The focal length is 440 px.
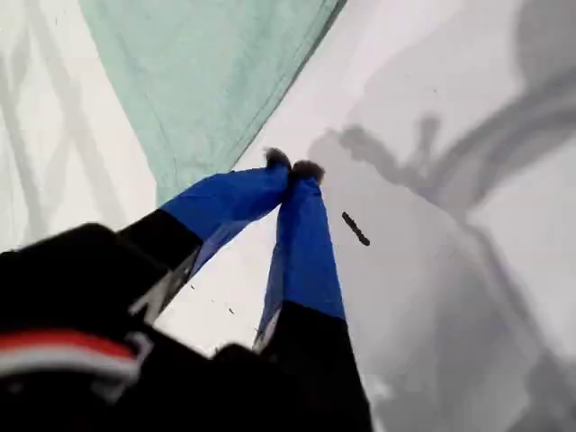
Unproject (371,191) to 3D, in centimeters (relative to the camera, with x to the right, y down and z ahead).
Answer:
(3.4, -1.0, 17.3)

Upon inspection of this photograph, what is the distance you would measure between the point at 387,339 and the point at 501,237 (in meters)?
0.064

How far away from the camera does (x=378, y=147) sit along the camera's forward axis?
0.167 metres

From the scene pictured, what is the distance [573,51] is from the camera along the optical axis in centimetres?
12.2

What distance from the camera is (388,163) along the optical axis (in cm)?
16.5

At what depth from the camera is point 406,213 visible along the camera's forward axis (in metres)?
0.164

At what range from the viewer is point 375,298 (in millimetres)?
181

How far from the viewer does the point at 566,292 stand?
0.134 meters

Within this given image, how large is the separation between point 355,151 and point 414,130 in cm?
2.6

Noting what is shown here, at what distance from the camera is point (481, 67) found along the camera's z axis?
13.7 centimetres

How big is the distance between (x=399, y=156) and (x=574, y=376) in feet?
0.295

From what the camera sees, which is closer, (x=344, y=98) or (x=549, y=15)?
(x=549, y=15)

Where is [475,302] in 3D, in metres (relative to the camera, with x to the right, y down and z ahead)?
(0.066, 0.030, 0.153)

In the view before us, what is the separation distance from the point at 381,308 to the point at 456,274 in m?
0.037

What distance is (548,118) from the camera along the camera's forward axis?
127 millimetres

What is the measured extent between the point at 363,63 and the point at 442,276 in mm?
84

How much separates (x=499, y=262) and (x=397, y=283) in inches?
1.57

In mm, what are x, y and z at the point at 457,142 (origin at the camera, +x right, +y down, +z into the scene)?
(57, -24, 146)

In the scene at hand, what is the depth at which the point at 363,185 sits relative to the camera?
17.5 centimetres
